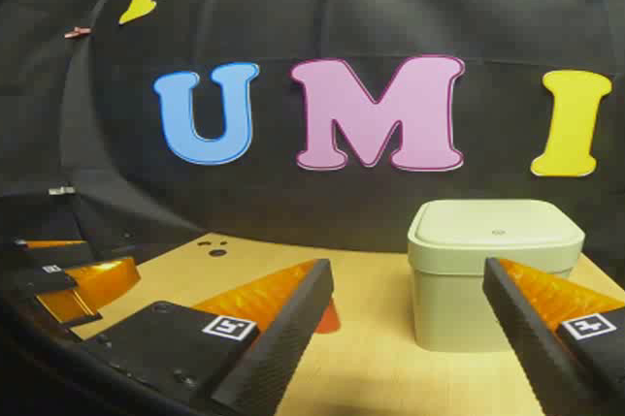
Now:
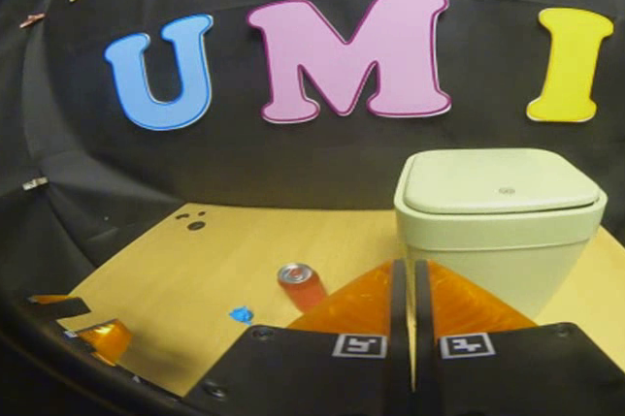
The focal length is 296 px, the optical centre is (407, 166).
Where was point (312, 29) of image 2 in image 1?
[346, 87]
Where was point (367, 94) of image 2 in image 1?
[390, 149]
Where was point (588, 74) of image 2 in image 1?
[588, 131]
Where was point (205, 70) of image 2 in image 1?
[248, 115]
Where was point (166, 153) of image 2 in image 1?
[200, 185]
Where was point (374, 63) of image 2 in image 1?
[398, 122]
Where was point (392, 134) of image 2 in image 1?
[410, 185]
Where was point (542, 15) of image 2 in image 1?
[547, 78]
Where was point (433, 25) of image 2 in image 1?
[450, 89]
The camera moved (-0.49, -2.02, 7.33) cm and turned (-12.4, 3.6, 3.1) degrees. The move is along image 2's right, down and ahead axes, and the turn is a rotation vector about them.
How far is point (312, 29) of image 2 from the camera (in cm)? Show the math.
Same point in image 1: (346, 87)
Lens distortion: too large to triangulate
Depth ≈ 44.3 cm
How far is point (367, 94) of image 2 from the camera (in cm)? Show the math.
Same point in image 1: (390, 149)
Lens distortion: too large to triangulate
Depth ≈ 52.9 cm
